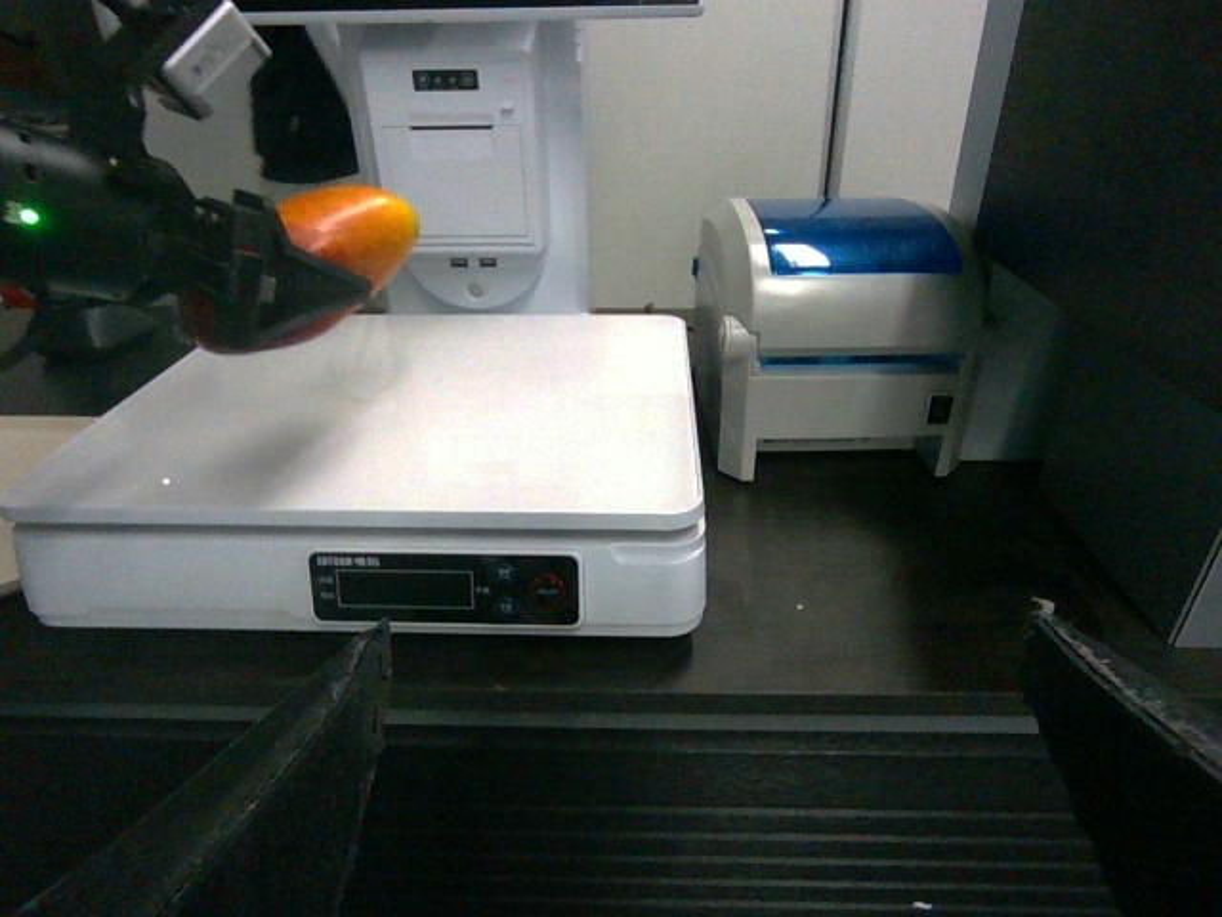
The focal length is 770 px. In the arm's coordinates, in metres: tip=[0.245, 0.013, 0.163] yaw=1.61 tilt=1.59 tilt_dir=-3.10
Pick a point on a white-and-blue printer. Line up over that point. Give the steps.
White-and-blue printer: at (841, 325)
Spot straight below the gripper: below the picture
Error right in the picture: about 0.126 m
Error up in the picture: about 0.404 m
Picture right, in the arm's axes = (cos(yaw), sin(yaw)) = (cos(1.61), sin(1.61)) = (-0.039, 0.999)
Picture up, in the arm's axes = (-sin(yaw), cos(yaw)) = (-0.999, -0.039)
Move = error right * picture right + error up * picture up = 0.126 * (-0.039, 0.999) + 0.404 * (-0.999, -0.039) = (-0.409, 0.110) m
New position = tip + move = (0.245, 0.013) + (-0.409, 0.110) = (-0.164, 0.123) m
Distance to move = sqrt((-0.409)^2 + 0.110^2) = 0.424 m
Already lined up (within 0.02 m)? 0.424 >= 0.02, so no
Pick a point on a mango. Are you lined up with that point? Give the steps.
Mango: at (348, 224)
Spot straight below the gripper: below the picture
Error right in the picture: about -0.142 m
Error up in the picture: about 0.293 m
Picture right, in the arm's axes = (cos(yaw), sin(yaw)) = (cos(1.61), sin(1.61)) = (-0.039, 0.999)
Picture up, in the arm's axes = (-sin(yaw), cos(yaw)) = (-0.999, -0.039)
Move = error right * picture right + error up * picture up = -0.142 * (-0.039, 0.999) + 0.293 * (-0.999, -0.039) = (-0.287, -0.153) m
New position = tip + move = (0.245, 0.013) + (-0.287, -0.153) = (-0.042, -0.140) m
Distance to move = sqrt((-0.287)^2 + (-0.153)^2) = 0.325 m
Lined up (within 0.02 m)? 0.325 >= 0.02, so no
